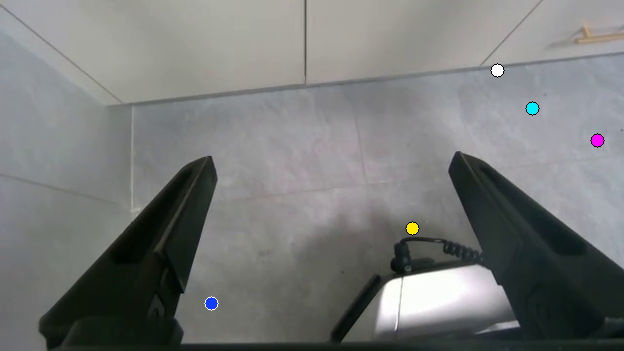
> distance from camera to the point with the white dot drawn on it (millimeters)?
Approx. 857 mm
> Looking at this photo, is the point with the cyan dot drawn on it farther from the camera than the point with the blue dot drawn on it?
Yes
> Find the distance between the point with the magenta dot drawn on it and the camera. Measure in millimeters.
Approx. 836 mm
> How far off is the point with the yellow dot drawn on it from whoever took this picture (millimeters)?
Approx. 761 mm
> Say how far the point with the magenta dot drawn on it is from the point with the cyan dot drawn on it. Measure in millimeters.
Approx. 187 mm
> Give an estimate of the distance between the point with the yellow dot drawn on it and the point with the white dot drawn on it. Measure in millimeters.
Approx. 491 mm
